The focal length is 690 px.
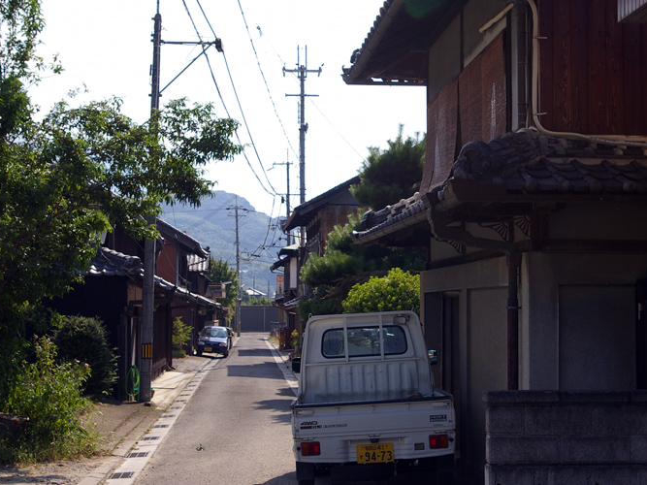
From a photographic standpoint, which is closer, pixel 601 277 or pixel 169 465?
pixel 601 277

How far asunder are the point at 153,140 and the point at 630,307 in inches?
282

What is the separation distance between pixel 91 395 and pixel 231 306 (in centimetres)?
5931

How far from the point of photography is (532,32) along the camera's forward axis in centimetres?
728

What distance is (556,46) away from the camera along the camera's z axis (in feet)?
23.6

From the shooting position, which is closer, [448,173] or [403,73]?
[448,173]

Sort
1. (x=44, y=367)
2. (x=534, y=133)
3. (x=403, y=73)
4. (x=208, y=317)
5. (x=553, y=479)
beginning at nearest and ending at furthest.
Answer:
(x=553, y=479), (x=534, y=133), (x=44, y=367), (x=403, y=73), (x=208, y=317)

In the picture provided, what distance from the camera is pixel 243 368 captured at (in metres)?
30.4

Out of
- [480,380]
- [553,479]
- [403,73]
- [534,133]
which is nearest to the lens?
[553,479]

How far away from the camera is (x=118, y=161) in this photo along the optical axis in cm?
1029

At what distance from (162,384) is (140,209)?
1322cm

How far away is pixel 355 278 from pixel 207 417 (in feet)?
22.3

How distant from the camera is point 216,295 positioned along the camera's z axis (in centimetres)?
4934

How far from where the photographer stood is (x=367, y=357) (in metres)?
8.89

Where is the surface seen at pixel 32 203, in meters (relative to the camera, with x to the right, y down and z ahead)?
(-3.66, -0.49, 8.64)

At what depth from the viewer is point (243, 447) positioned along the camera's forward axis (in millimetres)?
11497

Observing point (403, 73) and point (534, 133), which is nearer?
point (534, 133)

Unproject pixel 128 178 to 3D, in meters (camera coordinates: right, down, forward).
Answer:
(-2.98, -0.97, 10.51)

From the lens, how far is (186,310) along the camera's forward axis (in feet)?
142

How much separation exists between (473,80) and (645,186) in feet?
11.9

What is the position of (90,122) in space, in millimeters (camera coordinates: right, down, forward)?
(-3412, -1756, 10075)

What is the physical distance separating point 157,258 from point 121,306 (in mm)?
19299

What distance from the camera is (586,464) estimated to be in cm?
514
